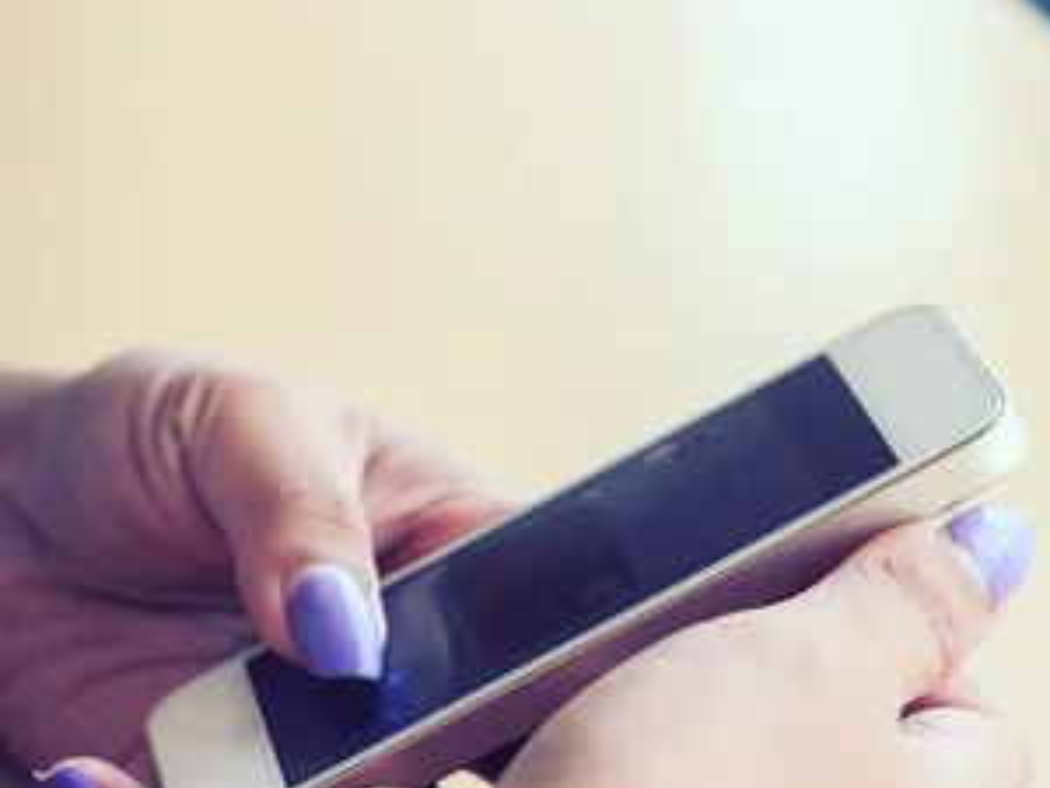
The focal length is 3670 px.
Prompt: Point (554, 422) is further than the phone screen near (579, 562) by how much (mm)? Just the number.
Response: 108

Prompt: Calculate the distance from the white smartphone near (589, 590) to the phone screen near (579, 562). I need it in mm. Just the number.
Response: 7

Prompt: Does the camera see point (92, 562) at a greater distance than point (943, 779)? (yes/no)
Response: Yes

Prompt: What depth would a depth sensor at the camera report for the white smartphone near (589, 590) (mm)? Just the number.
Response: 462

